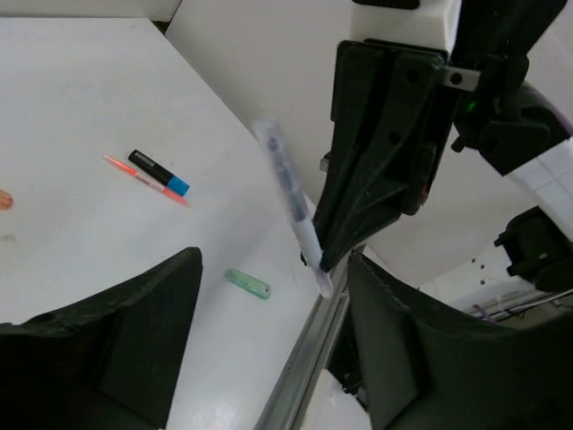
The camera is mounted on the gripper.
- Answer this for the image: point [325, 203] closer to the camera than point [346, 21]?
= Yes.
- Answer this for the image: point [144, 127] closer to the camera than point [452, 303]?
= No.
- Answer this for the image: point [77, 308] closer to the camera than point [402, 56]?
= Yes.
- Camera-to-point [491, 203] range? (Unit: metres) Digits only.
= 0.747
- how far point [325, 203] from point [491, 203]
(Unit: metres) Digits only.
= 0.690
